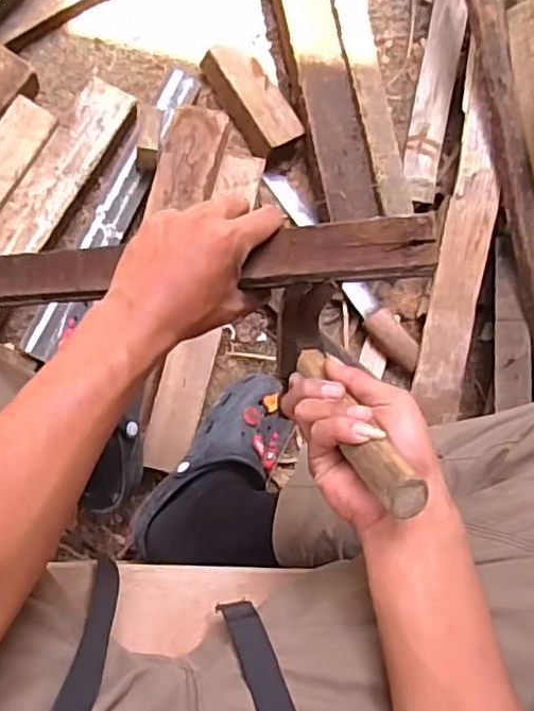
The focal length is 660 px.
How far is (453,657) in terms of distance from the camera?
14.71 inches

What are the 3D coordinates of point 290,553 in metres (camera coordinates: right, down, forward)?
(0.021, 0.185, 0.602)

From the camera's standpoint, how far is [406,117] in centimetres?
91.6

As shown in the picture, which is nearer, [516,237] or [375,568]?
[375,568]

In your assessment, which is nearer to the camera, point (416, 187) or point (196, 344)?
point (196, 344)

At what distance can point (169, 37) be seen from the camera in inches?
35.13

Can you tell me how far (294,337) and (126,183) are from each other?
0.39 m

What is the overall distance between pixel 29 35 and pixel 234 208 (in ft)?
1.79

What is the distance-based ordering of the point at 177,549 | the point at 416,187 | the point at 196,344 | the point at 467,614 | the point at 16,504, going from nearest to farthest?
the point at 16,504 < the point at 467,614 < the point at 177,549 < the point at 196,344 < the point at 416,187

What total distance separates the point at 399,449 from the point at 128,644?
0.870 ft

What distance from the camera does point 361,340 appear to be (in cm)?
85.2

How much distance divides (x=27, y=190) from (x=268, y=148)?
30.0cm

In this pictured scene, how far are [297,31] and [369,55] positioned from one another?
96 millimetres

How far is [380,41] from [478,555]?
0.74 metres

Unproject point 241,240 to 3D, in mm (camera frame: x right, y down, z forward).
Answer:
(-18, -75, 439)

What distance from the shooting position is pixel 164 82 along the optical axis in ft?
2.73

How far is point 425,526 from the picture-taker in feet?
1.30

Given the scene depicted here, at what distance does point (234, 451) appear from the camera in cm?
69.7

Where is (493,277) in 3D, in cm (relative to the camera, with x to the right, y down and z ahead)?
(26.9, -9.1, 81.4)

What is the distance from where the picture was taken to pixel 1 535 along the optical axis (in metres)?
0.29

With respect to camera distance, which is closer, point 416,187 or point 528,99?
point 528,99

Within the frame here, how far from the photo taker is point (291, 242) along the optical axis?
45.9 centimetres

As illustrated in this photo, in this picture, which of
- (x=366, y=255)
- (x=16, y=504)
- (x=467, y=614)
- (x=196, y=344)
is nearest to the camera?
(x=16, y=504)
